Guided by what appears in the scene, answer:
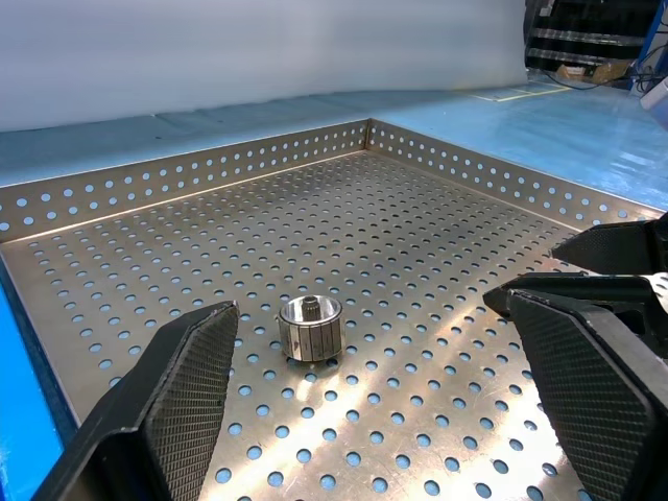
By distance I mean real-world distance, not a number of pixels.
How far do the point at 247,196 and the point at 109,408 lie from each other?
0.327m

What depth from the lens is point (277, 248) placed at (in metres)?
0.311

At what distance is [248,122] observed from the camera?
55.0 cm

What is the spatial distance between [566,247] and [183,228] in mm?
270

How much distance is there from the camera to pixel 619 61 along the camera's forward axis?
112.3cm

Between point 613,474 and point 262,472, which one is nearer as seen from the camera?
point 613,474

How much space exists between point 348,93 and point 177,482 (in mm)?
749

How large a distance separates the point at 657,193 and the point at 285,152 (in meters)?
0.413

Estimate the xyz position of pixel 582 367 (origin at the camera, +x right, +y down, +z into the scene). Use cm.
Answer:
(4.5, 2.1, 7.3)

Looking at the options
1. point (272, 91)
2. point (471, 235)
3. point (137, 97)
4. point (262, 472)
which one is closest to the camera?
point (262, 472)

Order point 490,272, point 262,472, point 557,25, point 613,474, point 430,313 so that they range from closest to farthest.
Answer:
1. point 613,474
2. point 262,472
3. point 430,313
4. point 490,272
5. point 557,25

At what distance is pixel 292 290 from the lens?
270mm

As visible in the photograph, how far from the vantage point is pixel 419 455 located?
7.09 inches

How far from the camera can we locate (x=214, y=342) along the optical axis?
8.7cm

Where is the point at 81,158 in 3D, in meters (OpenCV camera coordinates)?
(-0.256, -0.096, 0.414)

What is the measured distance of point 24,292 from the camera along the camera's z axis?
0.243m

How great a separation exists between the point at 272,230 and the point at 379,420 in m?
0.185

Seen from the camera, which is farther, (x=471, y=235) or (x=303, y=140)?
(x=303, y=140)

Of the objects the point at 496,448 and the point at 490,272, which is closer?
the point at 496,448

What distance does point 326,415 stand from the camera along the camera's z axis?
0.636 feet

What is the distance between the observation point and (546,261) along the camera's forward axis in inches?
12.64

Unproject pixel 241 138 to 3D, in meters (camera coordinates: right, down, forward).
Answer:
(-0.112, -0.139, 0.500)

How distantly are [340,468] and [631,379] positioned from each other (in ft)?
0.455
